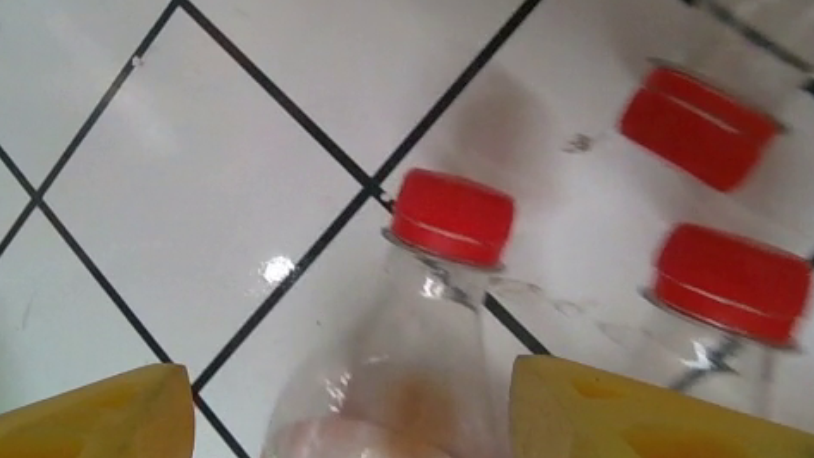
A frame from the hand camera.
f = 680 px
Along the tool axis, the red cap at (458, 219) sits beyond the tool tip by 0.069 m.
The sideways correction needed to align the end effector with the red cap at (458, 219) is 0.027 m to the right.
